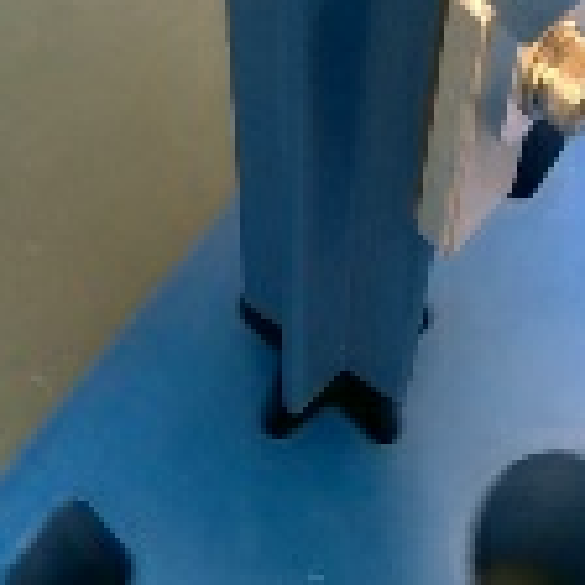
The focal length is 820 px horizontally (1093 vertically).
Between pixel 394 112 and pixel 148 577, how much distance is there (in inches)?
3.57

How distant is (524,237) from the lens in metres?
0.210

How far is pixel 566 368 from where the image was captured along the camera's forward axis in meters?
0.193

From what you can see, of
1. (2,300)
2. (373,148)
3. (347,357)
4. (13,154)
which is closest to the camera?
(373,148)

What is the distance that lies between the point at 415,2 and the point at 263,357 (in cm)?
9.1

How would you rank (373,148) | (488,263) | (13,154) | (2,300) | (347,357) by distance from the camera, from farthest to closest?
(13,154)
(2,300)
(488,263)
(347,357)
(373,148)

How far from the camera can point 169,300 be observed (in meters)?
0.204

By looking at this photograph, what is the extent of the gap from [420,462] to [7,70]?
0.210 meters

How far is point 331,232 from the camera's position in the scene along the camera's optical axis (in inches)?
6.05

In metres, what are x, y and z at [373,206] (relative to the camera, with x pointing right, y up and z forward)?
(0.015, 0.012, 0.151)

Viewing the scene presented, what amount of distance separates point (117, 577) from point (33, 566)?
0.023m

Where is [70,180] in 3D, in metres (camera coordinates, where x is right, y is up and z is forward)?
(-0.078, 0.030, 0.287)

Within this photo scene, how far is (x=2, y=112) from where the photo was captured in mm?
303

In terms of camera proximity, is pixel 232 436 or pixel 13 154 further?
pixel 13 154

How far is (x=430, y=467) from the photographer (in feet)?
0.599

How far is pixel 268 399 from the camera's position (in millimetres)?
192

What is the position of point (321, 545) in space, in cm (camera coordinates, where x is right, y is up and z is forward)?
(0.6, -4.0, 17.5)

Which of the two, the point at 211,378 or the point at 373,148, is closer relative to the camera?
the point at 373,148

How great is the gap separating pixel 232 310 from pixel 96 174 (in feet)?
0.353

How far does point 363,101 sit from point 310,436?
69 mm

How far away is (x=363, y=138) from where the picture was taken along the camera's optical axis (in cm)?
14.3

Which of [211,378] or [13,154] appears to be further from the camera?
[13,154]

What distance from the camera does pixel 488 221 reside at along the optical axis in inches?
8.37
